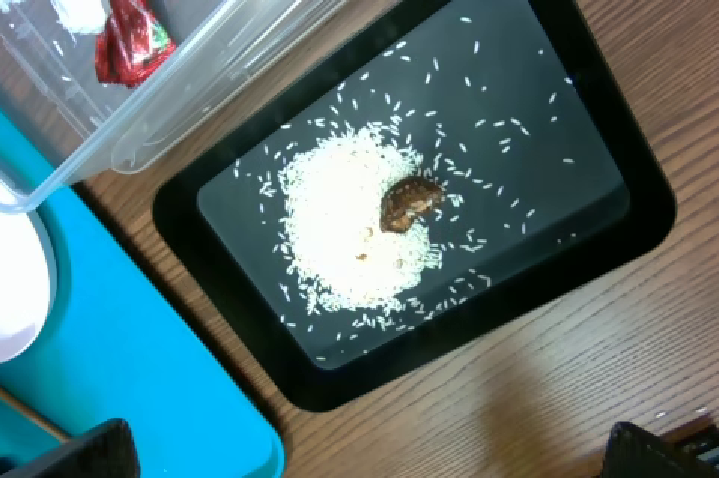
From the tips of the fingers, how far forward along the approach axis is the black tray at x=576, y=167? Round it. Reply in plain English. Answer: The approach-axis offset between the TCP and the black tray at x=576, y=167 is 23 centimetres.
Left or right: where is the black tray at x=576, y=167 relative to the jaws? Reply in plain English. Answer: The black tray at x=576, y=167 lies to the gripper's right.
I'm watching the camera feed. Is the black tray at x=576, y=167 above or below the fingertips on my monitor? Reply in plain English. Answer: The black tray at x=576, y=167 appears above the fingertips in the photo.
